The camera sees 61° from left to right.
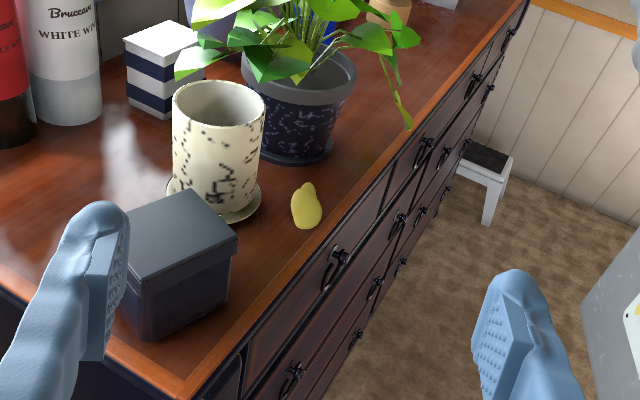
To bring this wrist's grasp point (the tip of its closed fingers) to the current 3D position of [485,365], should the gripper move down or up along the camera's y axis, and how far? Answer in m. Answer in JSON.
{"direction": "down", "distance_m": 0.023}

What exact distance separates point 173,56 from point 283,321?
0.335m

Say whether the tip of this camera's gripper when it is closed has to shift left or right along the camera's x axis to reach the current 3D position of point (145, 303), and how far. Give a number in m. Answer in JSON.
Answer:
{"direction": "left", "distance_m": 0.126}

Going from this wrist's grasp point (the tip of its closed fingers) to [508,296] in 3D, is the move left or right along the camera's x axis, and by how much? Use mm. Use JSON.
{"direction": "right", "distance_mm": 60}

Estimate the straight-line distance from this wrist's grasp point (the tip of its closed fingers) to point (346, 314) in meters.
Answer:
0.935

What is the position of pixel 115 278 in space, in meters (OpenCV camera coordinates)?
(-0.054, 0.021, 0.144)

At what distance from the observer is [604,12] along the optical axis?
1809 mm

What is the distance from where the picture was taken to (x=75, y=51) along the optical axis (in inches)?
23.02

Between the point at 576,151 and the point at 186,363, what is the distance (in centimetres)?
223.4

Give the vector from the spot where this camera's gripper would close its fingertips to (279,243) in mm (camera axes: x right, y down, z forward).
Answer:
(-37, 18, 377)

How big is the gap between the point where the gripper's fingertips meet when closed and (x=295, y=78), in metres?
0.337

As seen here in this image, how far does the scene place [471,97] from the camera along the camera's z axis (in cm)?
140.2

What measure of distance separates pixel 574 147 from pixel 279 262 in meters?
2.092

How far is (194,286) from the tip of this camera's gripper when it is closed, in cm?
27.6

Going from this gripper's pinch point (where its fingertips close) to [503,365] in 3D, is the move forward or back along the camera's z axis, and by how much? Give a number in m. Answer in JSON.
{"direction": "back", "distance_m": 0.033}

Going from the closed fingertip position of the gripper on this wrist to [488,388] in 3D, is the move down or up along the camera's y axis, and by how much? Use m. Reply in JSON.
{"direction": "down", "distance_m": 0.025}

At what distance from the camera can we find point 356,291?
3.586ft

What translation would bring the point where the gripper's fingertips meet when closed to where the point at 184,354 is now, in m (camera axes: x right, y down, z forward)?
(-0.106, 0.099, 0.263)

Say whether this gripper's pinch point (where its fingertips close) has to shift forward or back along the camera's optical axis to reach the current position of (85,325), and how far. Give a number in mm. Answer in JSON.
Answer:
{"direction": "back", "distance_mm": 41}

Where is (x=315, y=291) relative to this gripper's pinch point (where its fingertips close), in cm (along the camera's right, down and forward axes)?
(-0.2, 9.6, 54.7)
